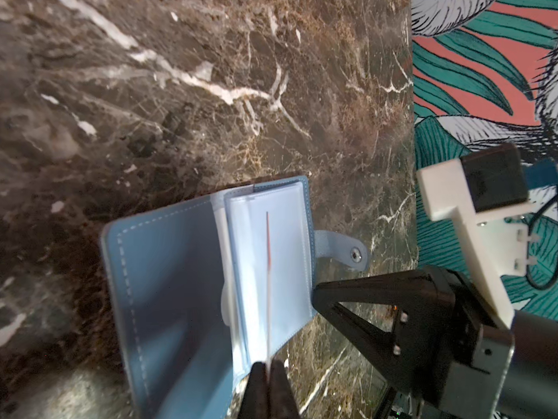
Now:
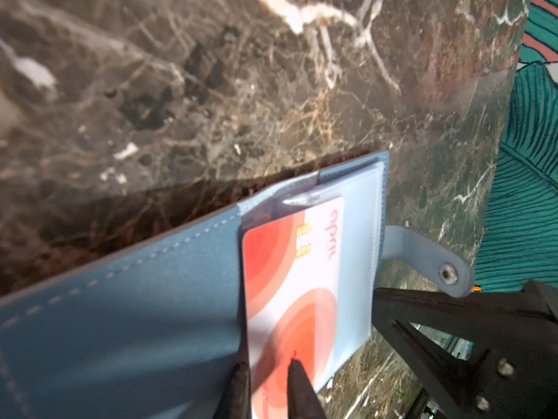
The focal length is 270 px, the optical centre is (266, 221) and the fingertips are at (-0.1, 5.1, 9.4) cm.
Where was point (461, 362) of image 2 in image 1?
[386, 333]
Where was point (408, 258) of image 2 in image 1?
[334, 253]
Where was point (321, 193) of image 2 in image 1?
[256, 196]
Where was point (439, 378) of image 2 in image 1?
[370, 343]
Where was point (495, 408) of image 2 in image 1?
[403, 349]
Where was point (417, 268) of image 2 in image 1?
[339, 258]
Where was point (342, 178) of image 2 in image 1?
[270, 189]
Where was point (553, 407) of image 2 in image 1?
[433, 339]
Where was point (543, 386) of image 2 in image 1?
[424, 322]
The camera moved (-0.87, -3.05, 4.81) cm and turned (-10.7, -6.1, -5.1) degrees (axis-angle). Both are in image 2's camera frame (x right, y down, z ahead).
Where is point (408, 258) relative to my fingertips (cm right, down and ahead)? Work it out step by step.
Same point in image 1: (334, 253)
Lens distortion: small
Corrected for the turn = (334, 253) rotated by (10.7, 6.1, 5.1) degrees = (364, 210)
Parallax in y = 210 - 258 = -48 px
Pixels from centre = 210 - 221 = -11 px
Depth = (focal length × move down - pixels from centre × move ahead) / parallax = (270 × (-3.05) - (-11) × 4.81) / (-48) = (-823.5 - (-52.91)) / (-48) = -770.59 / (-48) = 16.1 cm
Right of the camera = (x - centre x) × depth / focal length = (408 - 266) × 16.1 / 270 = 8.5 cm
Down from the camera = (y - centre y) × depth / focal length = (258 - 221) × 16.1 / 270 = 2.2 cm
Offset = (right, down, depth) - fingertips = (8.5, 2.2, 16.1) - (-0.1, 5.1, 9.4) = (8.6, -2.9, 6.7) cm
Would closing now pinch that exact spot? no
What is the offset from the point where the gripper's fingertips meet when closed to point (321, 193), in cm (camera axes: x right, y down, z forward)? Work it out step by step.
Same point in image 1: (256, 196)
Lens distortion: small
Corrected for the turn = (256, 196) rotated by (10.7, 6.1, 5.1) degrees = (290, 144)
Parallax in y = 144 - 193 = -49 px
Pixels from centre = 144 - 221 = -77 px
Depth = (focal length × move down - pixels from centre × move ahead) / parallax = (270 × (-3.05) - (-77) × 4.81) / (-49) = (-823.5 - (-370.37)) / (-49) = -453.13 / (-49) = 9.2 cm
Right of the camera = (x - centre x) × depth / focal length = (321 - 266) × 9.2 / 270 = 1.9 cm
Down from the camera = (y - centre y) × depth / focal length = (193 - 221) × 9.2 / 270 = -1.0 cm
Offset = (right, down, depth) - fingertips = (1.9, -1.0, 9.2) - (-0.1, 5.1, 9.4) = (2.0, -6.1, -0.2) cm
Would closing now pinch that exact spot? no
